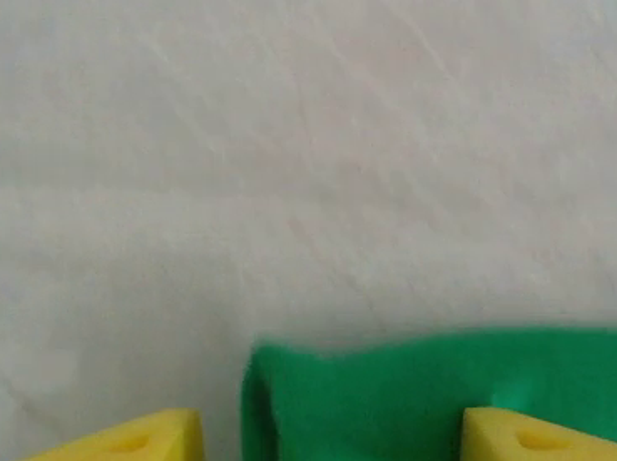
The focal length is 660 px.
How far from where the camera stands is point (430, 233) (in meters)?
0.128

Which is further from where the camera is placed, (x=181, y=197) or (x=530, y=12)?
(x=530, y=12)

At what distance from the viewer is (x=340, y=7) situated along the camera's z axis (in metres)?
0.129

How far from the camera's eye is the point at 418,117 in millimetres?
130

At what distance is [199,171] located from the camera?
0.119 m

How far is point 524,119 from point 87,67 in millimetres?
87

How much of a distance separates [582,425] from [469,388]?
26mm

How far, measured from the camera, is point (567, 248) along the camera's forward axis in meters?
0.134

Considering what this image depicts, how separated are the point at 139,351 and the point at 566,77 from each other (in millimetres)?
103

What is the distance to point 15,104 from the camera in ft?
0.372

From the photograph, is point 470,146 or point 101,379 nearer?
point 101,379

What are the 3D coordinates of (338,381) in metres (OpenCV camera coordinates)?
(0.005, 0.026, 0.113)

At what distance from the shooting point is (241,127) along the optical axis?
0.122 metres

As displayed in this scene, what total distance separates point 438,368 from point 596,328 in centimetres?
3.9

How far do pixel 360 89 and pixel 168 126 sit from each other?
0.038m

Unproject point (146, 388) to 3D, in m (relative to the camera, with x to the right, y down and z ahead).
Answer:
(-0.027, 0.027, 0.113)

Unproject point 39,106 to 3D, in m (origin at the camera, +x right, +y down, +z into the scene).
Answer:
(-0.047, -0.022, 0.114)

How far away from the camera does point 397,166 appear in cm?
12.8

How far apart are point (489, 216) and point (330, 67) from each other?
4.3 centimetres

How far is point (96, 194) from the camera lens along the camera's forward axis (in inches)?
4.51

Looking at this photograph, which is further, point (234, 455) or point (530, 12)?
point (530, 12)
